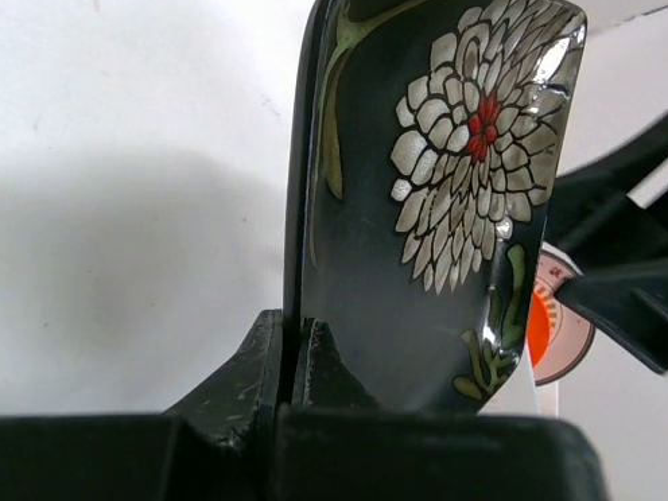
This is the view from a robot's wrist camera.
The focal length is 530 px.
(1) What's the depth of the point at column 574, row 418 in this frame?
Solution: 83.8 centimetres
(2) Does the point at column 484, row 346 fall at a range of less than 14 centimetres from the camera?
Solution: nope
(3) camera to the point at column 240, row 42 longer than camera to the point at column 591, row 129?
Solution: nope
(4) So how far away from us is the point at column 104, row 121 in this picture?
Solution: 27.1 centimetres
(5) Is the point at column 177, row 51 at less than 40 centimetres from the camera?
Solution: yep
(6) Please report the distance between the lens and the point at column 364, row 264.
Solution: 17.3 centimetres
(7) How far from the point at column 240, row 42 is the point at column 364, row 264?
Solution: 29.9 centimetres
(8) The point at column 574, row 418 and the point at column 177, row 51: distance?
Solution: 79.9 centimetres
